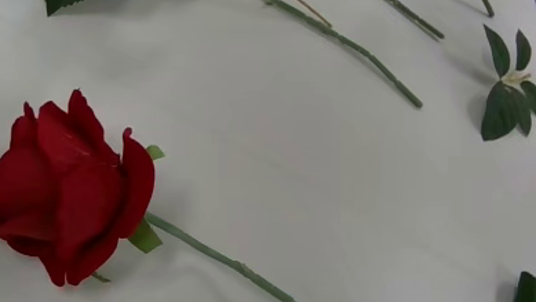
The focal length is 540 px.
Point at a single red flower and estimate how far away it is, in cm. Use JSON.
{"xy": [66, 189], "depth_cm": 23.9}
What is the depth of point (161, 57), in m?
0.393
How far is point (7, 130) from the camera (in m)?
0.316
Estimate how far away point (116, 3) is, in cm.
40.5
